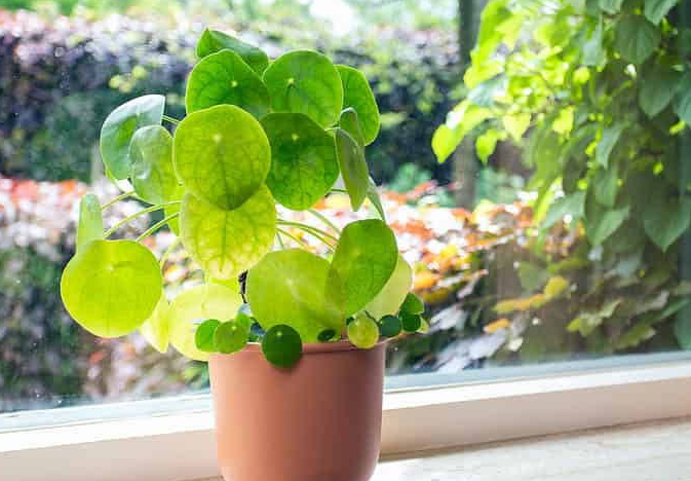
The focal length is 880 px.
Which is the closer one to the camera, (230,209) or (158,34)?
(230,209)

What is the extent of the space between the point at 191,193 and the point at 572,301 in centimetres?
81

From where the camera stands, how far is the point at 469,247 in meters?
1.33

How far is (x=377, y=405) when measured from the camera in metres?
0.86

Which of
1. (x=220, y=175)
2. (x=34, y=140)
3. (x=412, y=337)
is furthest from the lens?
(x=412, y=337)

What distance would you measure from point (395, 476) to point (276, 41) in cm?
59

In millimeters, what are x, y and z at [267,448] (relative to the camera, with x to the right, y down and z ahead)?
(-71, 189, 816)

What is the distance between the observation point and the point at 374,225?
0.80 m

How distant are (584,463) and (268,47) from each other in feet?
2.21

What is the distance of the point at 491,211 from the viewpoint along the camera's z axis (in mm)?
1346

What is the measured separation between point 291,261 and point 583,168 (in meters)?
0.77

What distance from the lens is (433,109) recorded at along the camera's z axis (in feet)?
4.27

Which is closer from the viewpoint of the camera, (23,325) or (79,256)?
(79,256)

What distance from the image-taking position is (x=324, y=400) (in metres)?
0.81

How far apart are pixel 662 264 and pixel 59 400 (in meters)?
0.94

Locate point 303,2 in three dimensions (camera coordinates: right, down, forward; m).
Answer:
(-0.06, -0.33, 1.22)

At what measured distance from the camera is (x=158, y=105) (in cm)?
81

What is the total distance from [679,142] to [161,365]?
893 mm

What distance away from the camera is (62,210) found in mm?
1073

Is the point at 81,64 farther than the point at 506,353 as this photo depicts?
No

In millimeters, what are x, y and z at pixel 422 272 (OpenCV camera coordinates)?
(113, 47, 1295)

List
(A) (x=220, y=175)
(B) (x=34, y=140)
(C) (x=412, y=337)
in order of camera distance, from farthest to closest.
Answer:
1. (C) (x=412, y=337)
2. (B) (x=34, y=140)
3. (A) (x=220, y=175)

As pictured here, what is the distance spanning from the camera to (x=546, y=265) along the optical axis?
1.38 metres
